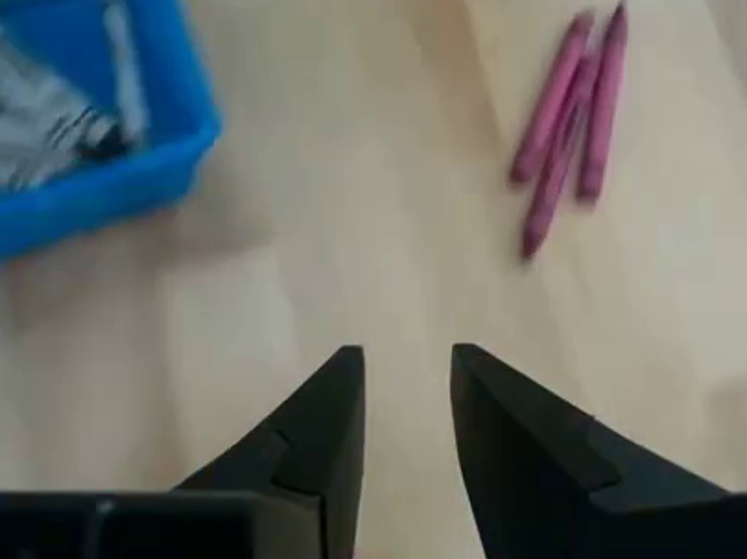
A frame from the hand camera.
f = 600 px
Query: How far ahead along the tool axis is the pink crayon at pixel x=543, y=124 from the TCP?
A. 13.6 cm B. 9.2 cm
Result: A
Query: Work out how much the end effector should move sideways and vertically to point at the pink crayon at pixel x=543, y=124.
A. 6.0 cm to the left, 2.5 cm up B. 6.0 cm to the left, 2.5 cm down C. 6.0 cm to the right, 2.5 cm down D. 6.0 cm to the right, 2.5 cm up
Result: D
